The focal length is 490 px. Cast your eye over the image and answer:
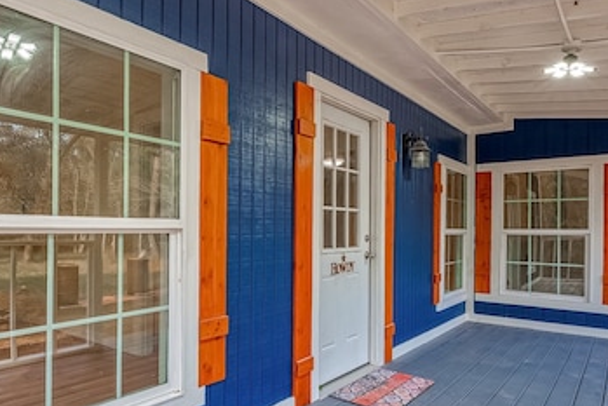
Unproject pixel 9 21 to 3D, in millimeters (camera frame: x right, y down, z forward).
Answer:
(-1013, -618, 1619)

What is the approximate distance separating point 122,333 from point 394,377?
2.32 metres

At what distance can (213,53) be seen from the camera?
7.96 feet

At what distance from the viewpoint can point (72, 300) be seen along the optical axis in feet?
5.84

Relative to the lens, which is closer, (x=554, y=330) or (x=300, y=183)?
(x=300, y=183)

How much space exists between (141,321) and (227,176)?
0.83 m

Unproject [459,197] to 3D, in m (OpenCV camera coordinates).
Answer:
(1.76, -0.04, 5.78)

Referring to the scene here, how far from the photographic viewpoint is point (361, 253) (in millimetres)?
3823

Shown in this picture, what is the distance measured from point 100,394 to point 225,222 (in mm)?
978

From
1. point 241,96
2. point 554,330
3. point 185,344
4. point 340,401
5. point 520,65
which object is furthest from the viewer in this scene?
point 554,330

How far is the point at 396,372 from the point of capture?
12.4 feet

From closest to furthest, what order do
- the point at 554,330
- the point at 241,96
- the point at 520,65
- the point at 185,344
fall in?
the point at 185,344 < the point at 241,96 < the point at 520,65 < the point at 554,330

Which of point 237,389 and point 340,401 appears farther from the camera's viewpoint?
point 340,401

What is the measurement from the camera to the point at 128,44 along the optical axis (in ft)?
6.51

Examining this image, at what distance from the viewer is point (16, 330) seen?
1.61 m

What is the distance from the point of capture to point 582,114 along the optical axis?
5.38 meters

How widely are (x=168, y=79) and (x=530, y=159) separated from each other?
4.73 metres

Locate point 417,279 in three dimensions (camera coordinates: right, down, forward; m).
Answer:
(1.05, 0.74, 4.67)

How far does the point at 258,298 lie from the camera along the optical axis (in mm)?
2660

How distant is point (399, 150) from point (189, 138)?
2544 mm

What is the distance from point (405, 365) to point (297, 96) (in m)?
2.38

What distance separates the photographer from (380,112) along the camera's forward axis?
4.01 meters
